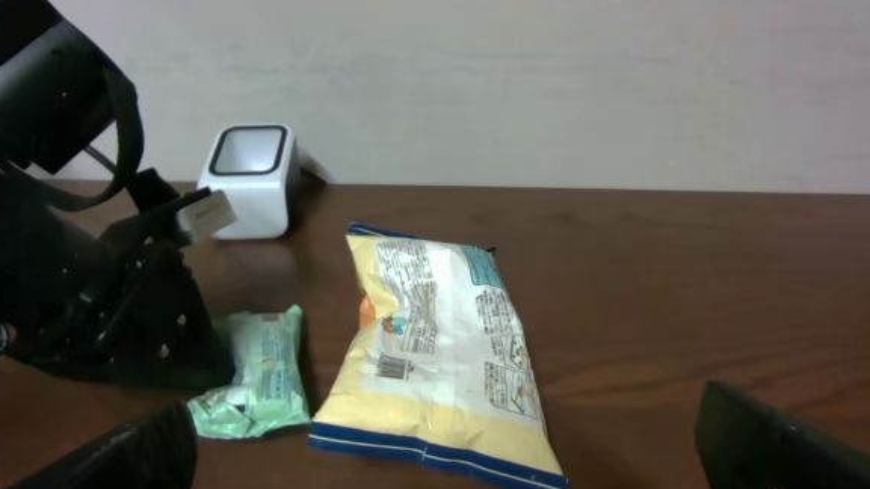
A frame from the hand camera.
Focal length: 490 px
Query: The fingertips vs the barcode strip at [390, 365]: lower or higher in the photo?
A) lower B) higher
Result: A)
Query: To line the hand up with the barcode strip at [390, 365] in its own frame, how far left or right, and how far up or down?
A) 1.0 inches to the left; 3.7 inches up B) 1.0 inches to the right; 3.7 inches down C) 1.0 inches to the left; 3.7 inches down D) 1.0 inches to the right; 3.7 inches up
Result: C)
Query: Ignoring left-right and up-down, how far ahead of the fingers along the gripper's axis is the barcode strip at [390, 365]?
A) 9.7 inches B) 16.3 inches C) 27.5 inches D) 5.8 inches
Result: D)
